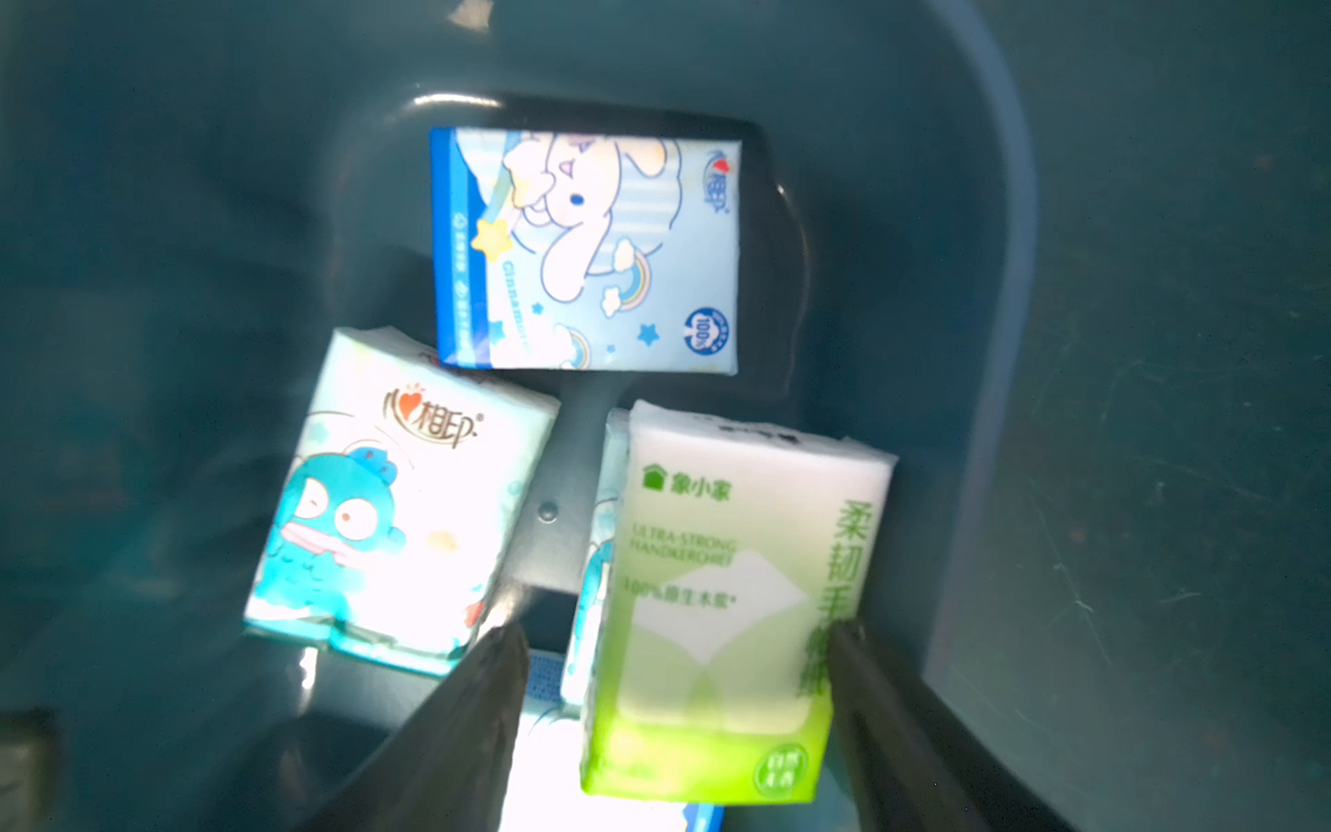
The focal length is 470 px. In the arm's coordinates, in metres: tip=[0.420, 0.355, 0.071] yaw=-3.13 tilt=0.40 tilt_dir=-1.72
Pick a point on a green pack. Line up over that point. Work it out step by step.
Green pack: pixel (727, 575)
Spot straight below the gripper: (687, 675)
Error right in the picture ≈ 0.007 m
Error up in the picture ≈ 0.021 m
Picture right, in the arm's axes = (cos(yaw), sin(yaw)) = (cos(-3.13), sin(-3.13)) = (-1.000, -0.012)
Picture up, in the arm's axes = (-sin(yaw), cos(yaw)) = (0.012, -1.000)
Move = error right × picture right + error up × picture up = 0.007 × (-1.000, -0.012) + 0.021 × (0.012, -1.000) = (-0.007, -0.021) m
Target = tip + move = (0.420, 0.355) + (-0.007, -0.021) = (0.413, 0.334) m
Distance to move = √((-0.007)² + (-0.021)²) = 0.022 m
Lined up already (within 0.02 m)? 0.022 ≥ 0.02, so no
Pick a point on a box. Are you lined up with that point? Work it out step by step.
Box: pixel (995, 288)
Spot straight below the gripper: (687, 675)
Error right in the picture ≈ 0.054 m
Error up in the picture ≈ 0.071 m
Picture right, in the arm's axes = (cos(yaw), sin(yaw)) = (cos(-3.13), sin(-3.13)) = (-1.000, -0.012)
Picture up, in the arm's axes = (-sin(yaw), cos(yaw)) = (0.012, -1.000)
Move = error right × picture right + error up × picture up = 0.054 × (-1.000, -0.012) + 0.071 × (0.012, -1.000) = (-0.053, -0.072) m
Target = tip + move = (0.420, 0.355) + (-0.053, -0.072) = (0.367, 0.283) m
Distance to move = √((-0.053)² + (-0.072)²) = 0.089 m
Lined up (within 0.02 m)? 0.089 ≥ 0.02, so no
